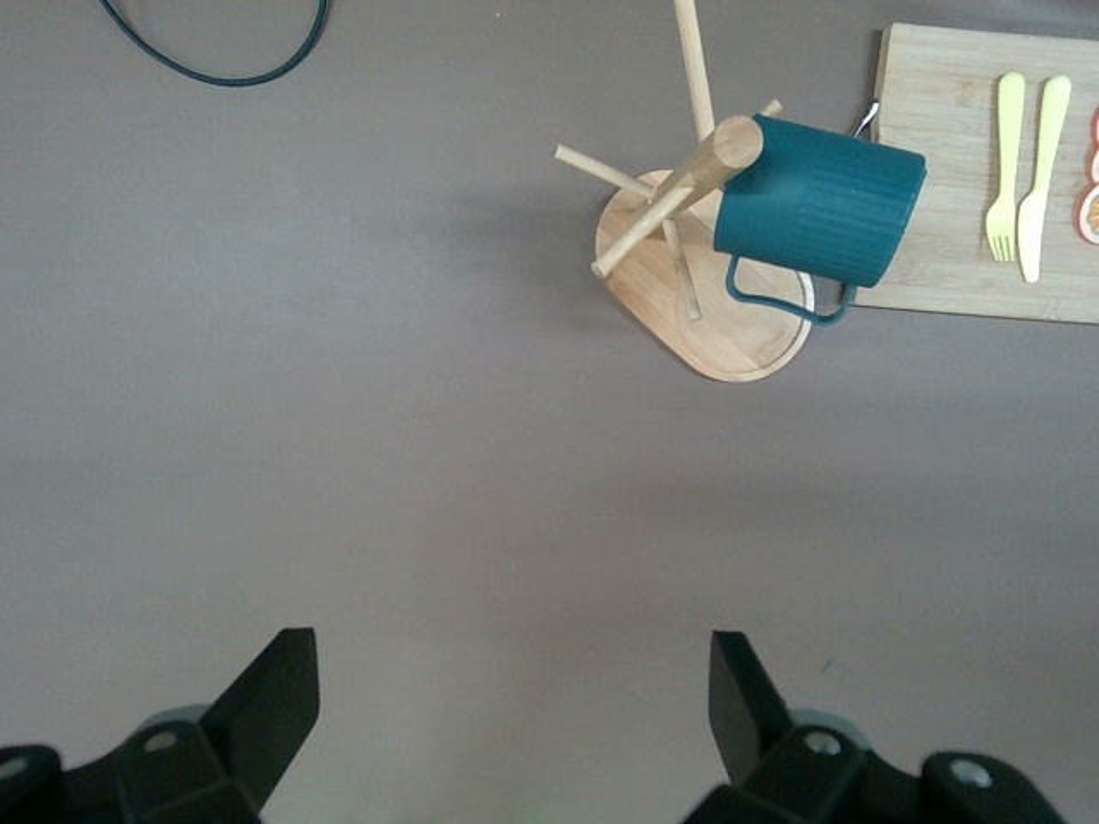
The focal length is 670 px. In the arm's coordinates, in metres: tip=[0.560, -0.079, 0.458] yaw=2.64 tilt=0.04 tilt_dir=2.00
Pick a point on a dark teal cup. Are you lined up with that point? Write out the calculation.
Dark teal cup: pixel (821, 206)
Spot straight below the gripper: (530, 432)
Offset right in the picture ≈ 0.159 m
Offset up in the picture ≈ 0.149 m
Picture right, in the arm's axes = (cos(yaw), sin(yaw)) = (cos(2.64), sin(2.64)) = (-0.877, 0.481)
Picture up, in the arm's axes = (-sin(yaw), cos(yaw)) = (-0.481, -0.877)
Move = offset right * picture right + offset up * picture up = 0.159 * (-0.877, 0.481) + 0.149 * (-0.481, -0.877) = (-0.211, -0.054) m
Goal = tip + move = (0.560, -0.079) + (-0.211, -0.054) = (0.349, -0.133) m
Distance to move = sqrt((-0.211)^2 + (-0.054)^2) = 0.218 m
Lined up (within 0.02 m)? 0.218 >= 0.02, so no
